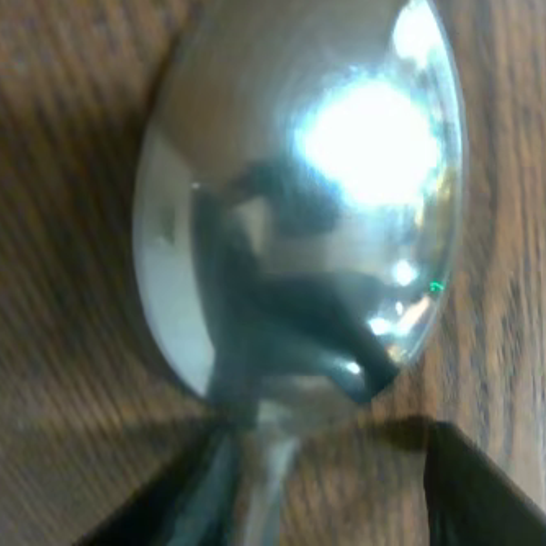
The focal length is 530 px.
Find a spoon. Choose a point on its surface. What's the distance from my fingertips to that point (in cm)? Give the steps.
Where the fingertips would meet: at (326, 444), depth ≈ 9.5 cm
Spoon: at (301, 180), depth ≈ 7.0 cm
Ahead = object depth − fingertip depth = 7.0 − 9.5 = -2.5 cm
Right of the fingertips ≈ -0.3 cm
Down from the fingertips ≈ -4.4 cm
Straight-line distance = √(ahead² + right² + down²) = √((-2.5)² + (-0.3)² + (-4.4)²) = 5.1 cm
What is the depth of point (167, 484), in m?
0.067
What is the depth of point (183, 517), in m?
0.063
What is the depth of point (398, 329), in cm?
8.3
